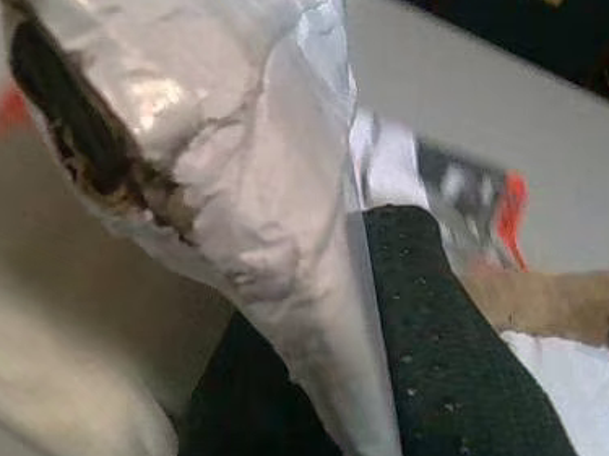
The camera sees the spot at pixel (595, 349) at a depth of 109 mm.
Looking at the spot at pixel (260, 401) and the spot at pixel (533, 23), the one further back is the spot at pixel (533, 23).
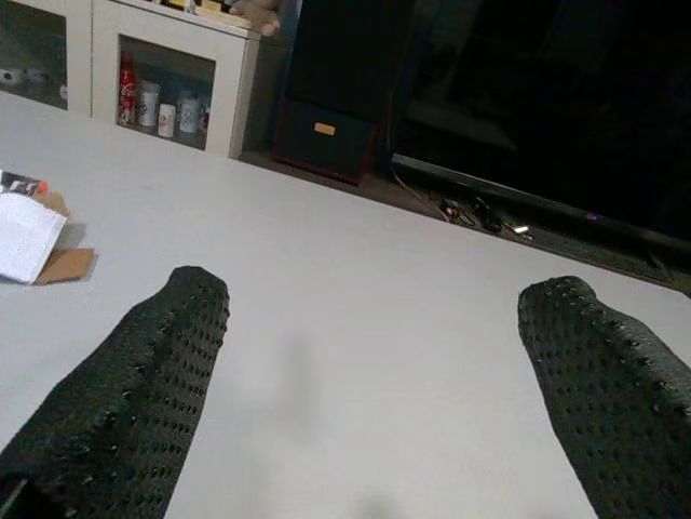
The camera sees the spot at pixel (79, 196) at a depth of 413 mm.
Looking at the spot at pixel (315, 357) and the spot at pixel (14, 385), the one further back is the spot at pixel (315, 357).
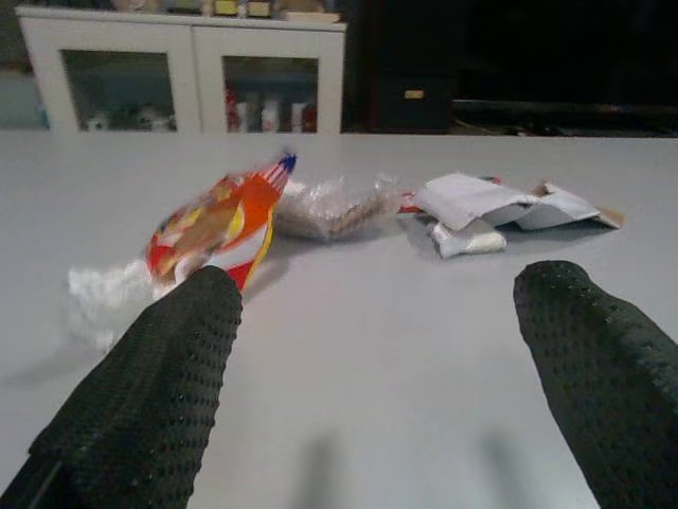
The camera sees the spot at pixel (521, 490) at a depth of 183 mm.
Looking at the spot at pixel (122, 123) and the spot at pixel (432, 360), the one further back is the spot at pixel (122, 123).
